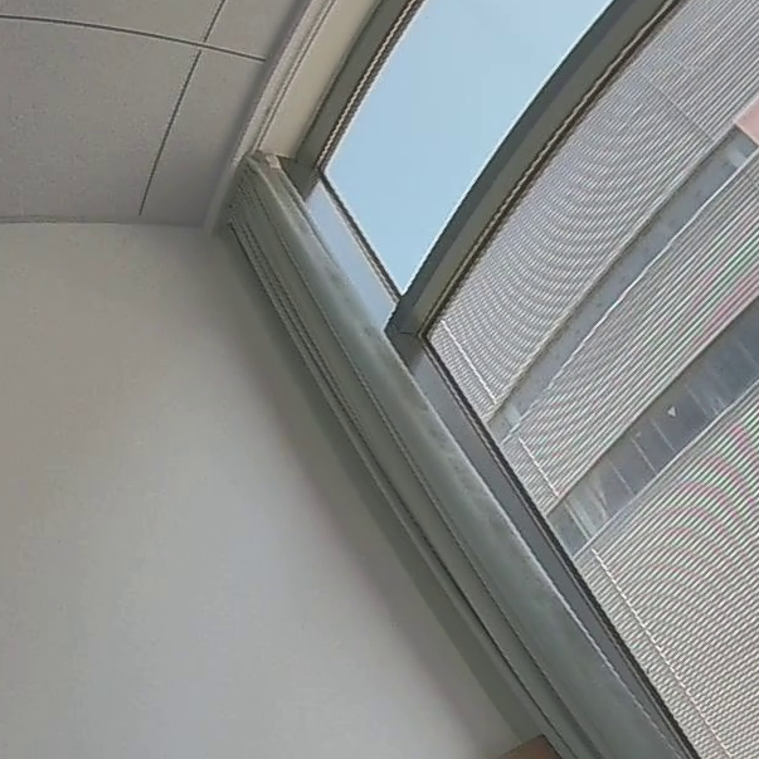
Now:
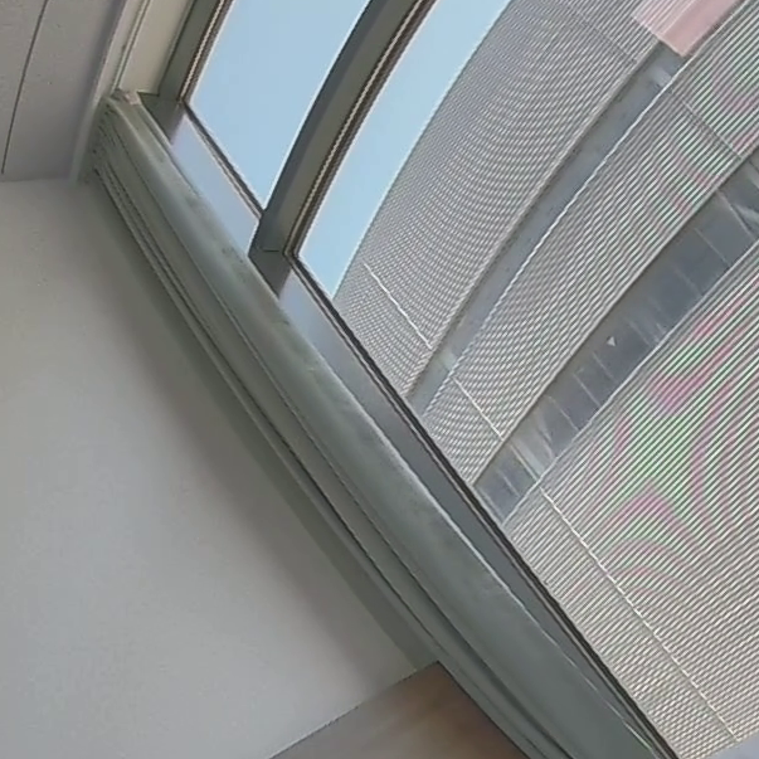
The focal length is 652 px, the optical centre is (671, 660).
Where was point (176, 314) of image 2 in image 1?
[307, 379]
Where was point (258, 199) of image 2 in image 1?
[395, 282]
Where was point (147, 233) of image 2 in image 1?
[284, 298]
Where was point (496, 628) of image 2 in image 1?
[606, 713]
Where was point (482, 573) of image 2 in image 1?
[597, 661]
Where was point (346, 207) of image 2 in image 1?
[482, 301]
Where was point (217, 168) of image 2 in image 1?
[355, 245]
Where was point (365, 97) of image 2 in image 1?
[509, 202]
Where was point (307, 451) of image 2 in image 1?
[437, 530]
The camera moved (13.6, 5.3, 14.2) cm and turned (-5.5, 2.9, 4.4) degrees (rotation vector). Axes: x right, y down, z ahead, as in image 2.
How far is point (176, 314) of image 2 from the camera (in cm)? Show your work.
Same point in image 1: (307, 379)
Lens distortion: too large to triangulate
Depth by eye ≈ 134.8 cm
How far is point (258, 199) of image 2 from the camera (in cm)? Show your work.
Same point in image 1: (395, 282)
Lens distortion: too large to triangulate
Depth by eye ≈ 137.7 cm
